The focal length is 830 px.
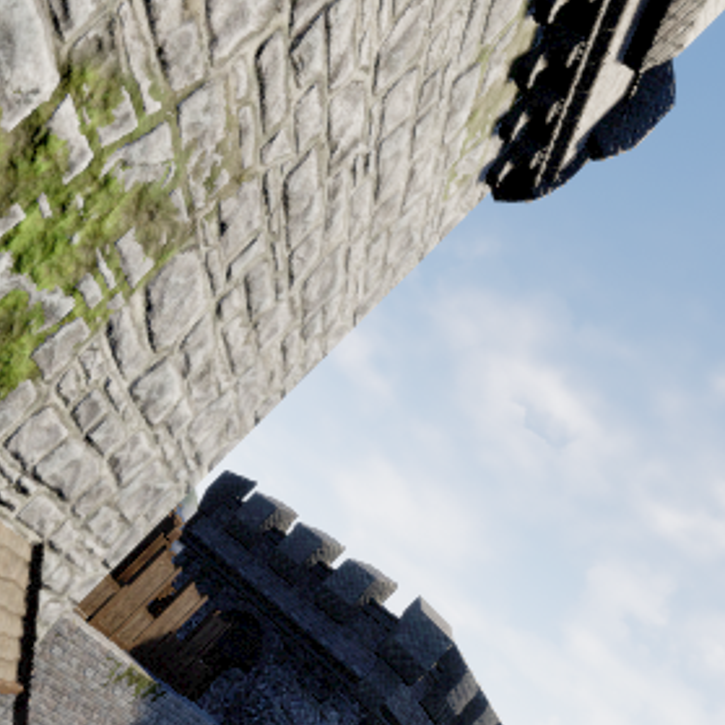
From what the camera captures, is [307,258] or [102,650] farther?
[102,650]

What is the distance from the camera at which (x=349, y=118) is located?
819 cm

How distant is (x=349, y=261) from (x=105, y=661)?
1059cm

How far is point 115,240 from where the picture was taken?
6230mm

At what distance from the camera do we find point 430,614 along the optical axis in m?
25.1

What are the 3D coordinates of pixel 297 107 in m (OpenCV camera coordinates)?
(-0.62, -2.15, 7.27)

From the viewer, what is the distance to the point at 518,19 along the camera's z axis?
10.1 m

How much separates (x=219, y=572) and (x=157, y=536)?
38.3ft

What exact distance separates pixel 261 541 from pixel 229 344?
69.4 ft

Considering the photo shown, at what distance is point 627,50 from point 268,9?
805 cm

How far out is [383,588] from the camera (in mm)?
26495

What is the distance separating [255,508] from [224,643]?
16.2 feet

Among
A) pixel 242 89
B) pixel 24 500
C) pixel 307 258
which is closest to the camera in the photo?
pixel 242 89

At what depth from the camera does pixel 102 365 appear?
7.21m

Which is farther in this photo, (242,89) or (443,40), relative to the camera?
(443,40)

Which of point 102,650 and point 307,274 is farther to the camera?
point 102,650

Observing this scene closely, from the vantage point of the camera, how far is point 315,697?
971 inches

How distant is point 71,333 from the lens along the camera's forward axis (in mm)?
6499

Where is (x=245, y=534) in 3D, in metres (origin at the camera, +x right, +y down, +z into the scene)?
(-4.35, 6.21, 29.13)

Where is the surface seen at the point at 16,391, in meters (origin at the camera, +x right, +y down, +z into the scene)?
(-2.82, 0.24, 6.35)

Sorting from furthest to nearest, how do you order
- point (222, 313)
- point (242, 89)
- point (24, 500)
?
point (222, 313) > point (24, 500) > point (242, 89)

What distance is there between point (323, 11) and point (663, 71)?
386 inches

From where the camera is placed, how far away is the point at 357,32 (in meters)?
7.32
